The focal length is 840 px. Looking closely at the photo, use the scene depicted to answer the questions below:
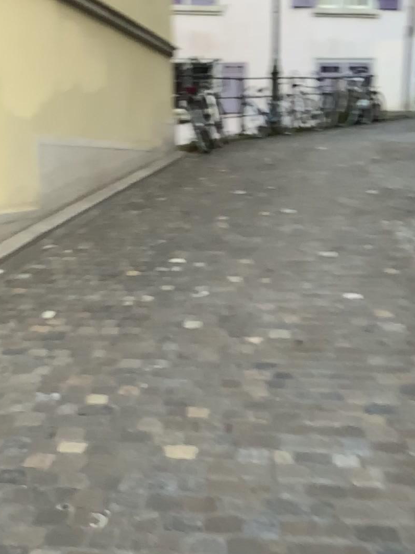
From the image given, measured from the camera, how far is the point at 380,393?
10.3ft

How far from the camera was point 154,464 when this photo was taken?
2.59 m

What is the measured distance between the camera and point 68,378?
328 centimetres

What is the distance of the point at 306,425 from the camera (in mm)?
2878

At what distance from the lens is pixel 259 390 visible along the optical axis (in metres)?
3.18

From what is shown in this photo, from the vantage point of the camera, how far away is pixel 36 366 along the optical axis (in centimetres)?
341

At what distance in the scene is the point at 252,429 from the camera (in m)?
2.85

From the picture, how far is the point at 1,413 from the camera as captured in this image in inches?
116

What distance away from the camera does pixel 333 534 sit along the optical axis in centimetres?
221
